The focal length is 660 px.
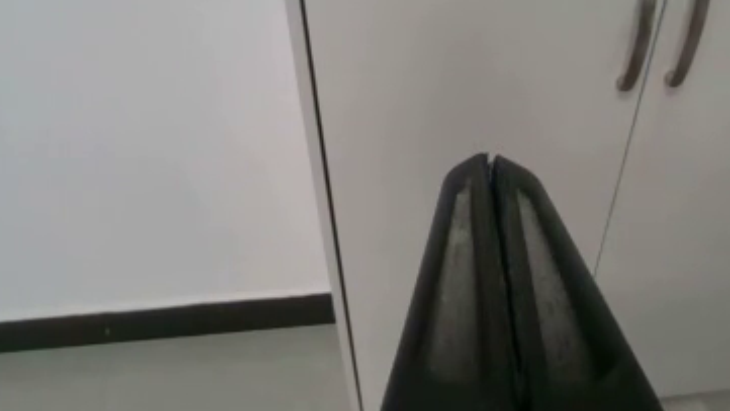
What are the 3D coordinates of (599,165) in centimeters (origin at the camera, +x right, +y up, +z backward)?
(18.6, 3.3, -51.4)

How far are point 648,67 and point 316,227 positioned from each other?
1.808 feet

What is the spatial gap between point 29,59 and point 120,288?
14.27 inches

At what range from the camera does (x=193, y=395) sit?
983mm

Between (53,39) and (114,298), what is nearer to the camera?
(53,39)

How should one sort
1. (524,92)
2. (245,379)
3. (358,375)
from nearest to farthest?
(524,92) < (358,375) < (245,379)

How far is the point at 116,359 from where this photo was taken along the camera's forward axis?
1.032 meters

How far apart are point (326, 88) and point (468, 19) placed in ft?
0.333

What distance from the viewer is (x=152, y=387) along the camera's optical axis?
0.996 metres

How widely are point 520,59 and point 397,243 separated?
0.187 meters

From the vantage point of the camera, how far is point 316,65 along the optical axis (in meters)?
0.429

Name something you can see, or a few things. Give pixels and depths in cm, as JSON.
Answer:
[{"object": "cabinet", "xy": [480, 17], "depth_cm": 41.7}]

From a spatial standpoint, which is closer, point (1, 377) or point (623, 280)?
point (623, 280)

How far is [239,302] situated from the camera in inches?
39.58

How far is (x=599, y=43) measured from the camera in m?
0.437

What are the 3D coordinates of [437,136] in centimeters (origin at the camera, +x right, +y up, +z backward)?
(5.3, 5.0, -47.8)

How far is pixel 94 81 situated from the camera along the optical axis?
759mm

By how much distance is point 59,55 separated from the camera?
2.426 feet
